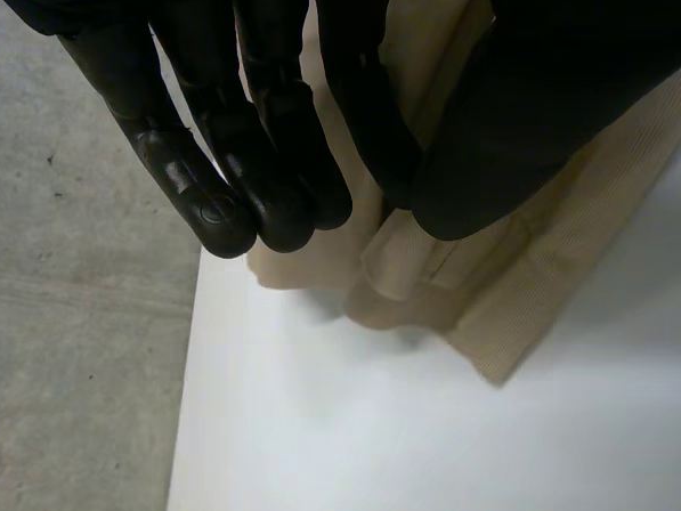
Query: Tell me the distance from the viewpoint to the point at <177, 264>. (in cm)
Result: 50.2
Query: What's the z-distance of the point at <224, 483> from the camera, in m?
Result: 0.315
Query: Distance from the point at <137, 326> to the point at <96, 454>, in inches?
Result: 4.9
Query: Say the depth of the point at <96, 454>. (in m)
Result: 0.408
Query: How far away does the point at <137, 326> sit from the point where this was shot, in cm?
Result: 46.0
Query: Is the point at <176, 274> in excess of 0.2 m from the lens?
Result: Yes.
